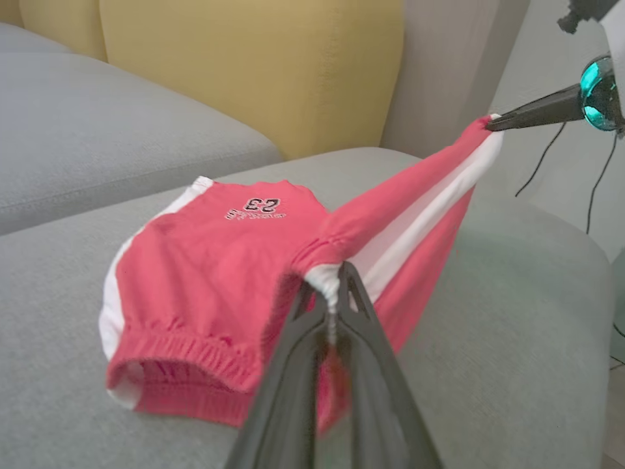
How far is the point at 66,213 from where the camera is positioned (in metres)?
0.441

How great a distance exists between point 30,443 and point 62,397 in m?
0.025

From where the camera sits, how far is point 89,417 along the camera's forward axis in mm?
165

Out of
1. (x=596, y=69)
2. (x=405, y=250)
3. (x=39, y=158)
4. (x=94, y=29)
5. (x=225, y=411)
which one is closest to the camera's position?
(x=405, y=250)

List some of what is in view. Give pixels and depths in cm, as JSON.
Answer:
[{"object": "garment", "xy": [221, 260], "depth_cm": 25.2}]

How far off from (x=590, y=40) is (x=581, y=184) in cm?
36.1

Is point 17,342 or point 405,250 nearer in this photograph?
point 405,250

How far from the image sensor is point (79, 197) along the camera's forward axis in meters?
0.452

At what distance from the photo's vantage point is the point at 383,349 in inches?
2.72

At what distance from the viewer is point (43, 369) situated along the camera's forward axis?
7.23 inches

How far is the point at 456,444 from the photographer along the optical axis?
18.2 centimetres

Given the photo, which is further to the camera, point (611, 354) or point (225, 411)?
point (611, 354)

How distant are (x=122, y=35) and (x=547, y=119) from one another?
1366mm

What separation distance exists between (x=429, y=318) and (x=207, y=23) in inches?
35.48

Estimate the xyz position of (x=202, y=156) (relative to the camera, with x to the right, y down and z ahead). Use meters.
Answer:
(-0.196, -0.138, 0.584)

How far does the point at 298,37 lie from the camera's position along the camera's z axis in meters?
0.652

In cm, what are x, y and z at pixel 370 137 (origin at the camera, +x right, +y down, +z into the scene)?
(15.5, -25.6, 84.2)

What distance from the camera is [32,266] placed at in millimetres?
259
